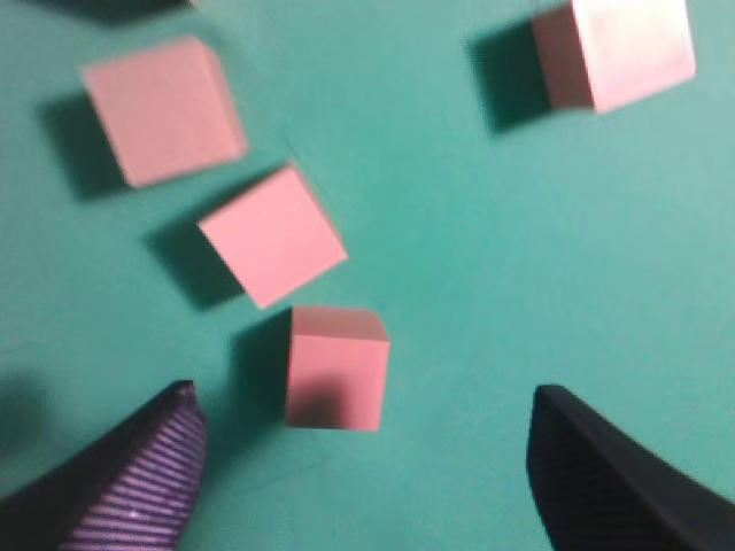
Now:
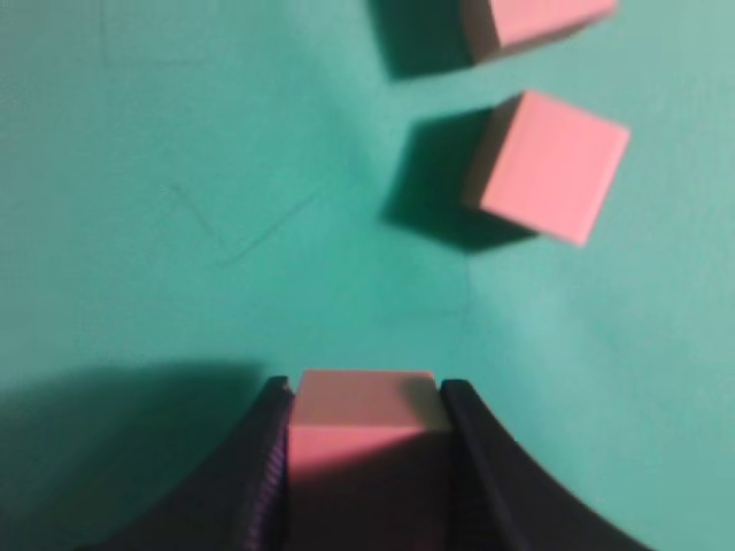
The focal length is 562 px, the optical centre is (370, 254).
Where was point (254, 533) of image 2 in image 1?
on the gripper
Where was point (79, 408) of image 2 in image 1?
out of view
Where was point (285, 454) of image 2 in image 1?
on the gripper
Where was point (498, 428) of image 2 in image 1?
on the gripper
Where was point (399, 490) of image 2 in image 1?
out of view
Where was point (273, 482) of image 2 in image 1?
on the gripper
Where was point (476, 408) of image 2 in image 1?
on the gripper
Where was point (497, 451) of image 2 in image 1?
on the gripper
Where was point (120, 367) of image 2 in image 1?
out of view
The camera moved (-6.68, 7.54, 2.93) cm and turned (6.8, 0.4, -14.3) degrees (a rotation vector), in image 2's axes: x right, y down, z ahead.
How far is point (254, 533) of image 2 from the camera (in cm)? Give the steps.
Same point in image 1: it moves with the camera, so can't triangulate
Estimated depth ~ 7.0 cm
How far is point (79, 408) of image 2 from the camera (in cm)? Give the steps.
Same point in image 1: out of view, so can't triangulate
Estimated depth ~ 17.5 cm
